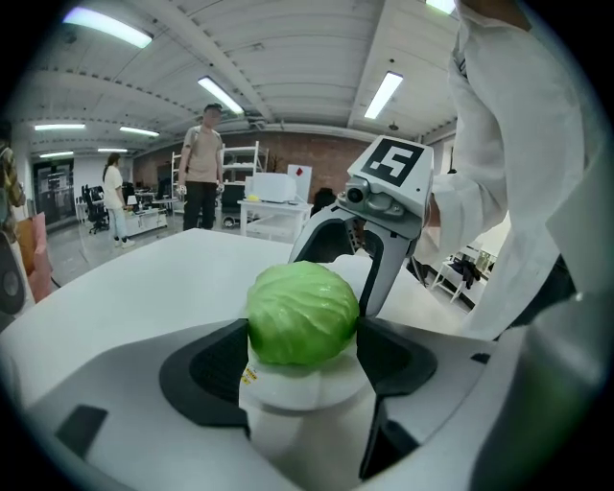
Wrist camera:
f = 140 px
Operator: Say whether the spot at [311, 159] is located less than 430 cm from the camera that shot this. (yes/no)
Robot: yes
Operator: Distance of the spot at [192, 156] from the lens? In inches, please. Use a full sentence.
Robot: The distance from the camera to the spot at [192, 156] is 46.9 in.
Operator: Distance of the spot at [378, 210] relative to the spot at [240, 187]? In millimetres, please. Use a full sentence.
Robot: Measured in 3D, the distance from the spot at [240, 187] to the spot at [378, 210] is 3741 mm.
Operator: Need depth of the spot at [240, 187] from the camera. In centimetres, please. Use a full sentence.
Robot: The z-distance from the camera to the spot at [240, 187] is 318.1 cm.
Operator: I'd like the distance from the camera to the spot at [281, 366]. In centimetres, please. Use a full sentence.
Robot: The distance from the camera to the spot at [281, 366] is 9.4 cm.
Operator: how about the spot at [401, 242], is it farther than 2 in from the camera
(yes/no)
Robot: yes
